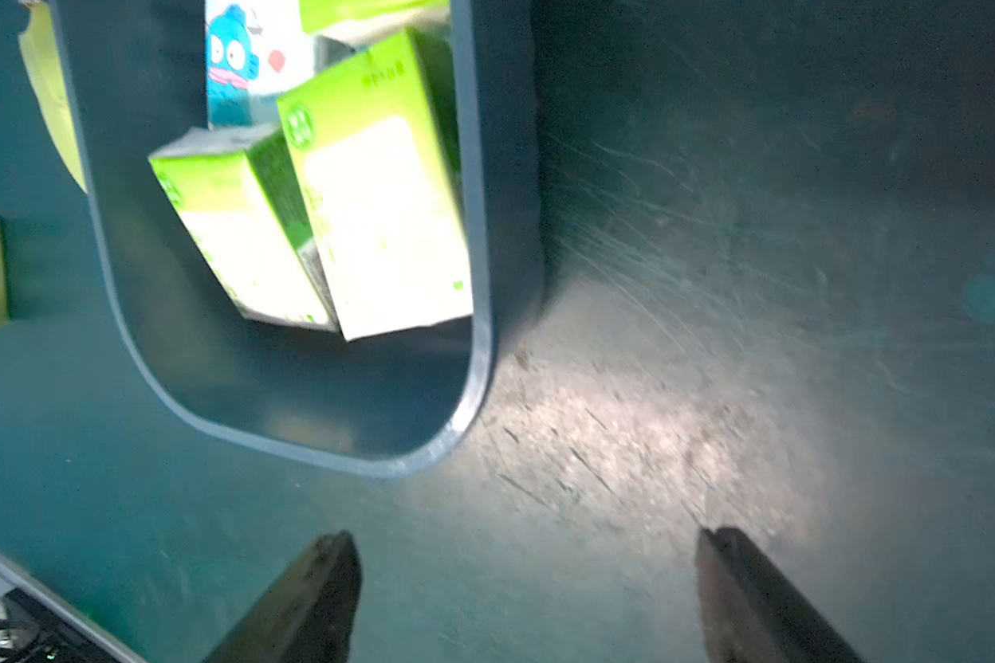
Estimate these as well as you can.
Operator: Does moving the gripper forward 2 inches result in the fingertips stopping short of the box at column 367, row 119?
Options: Yes | No
Robot: Yes
Operator: To avoid the box at column 367, row 119, does the gripper go right or left?
Options: left | right
Robot: right
